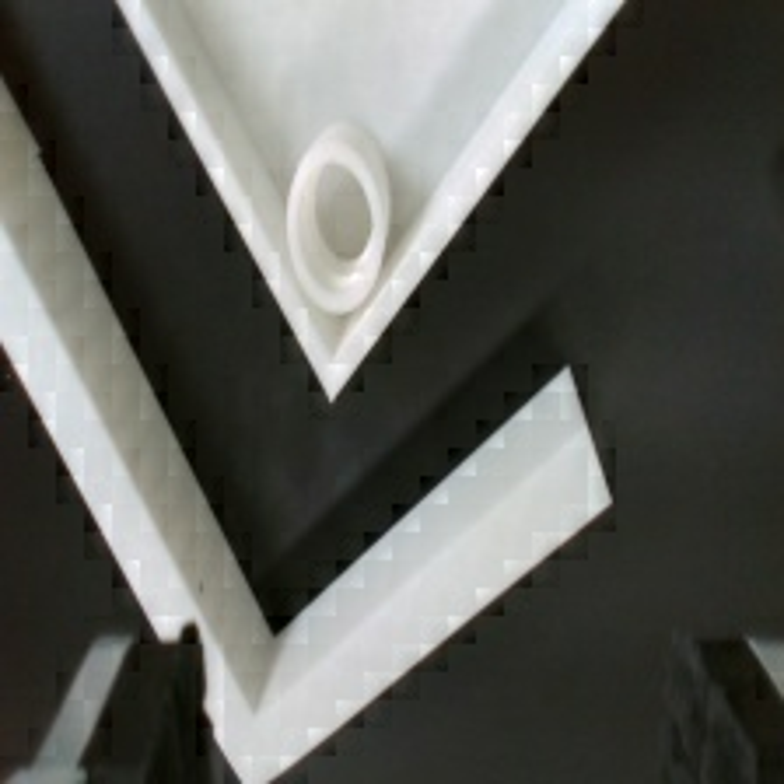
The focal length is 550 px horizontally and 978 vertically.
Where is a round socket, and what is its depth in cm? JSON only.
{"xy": [341, 204], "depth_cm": 20.7}
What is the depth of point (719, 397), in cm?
21.7
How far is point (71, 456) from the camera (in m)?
0.210
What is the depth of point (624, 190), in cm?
20.1
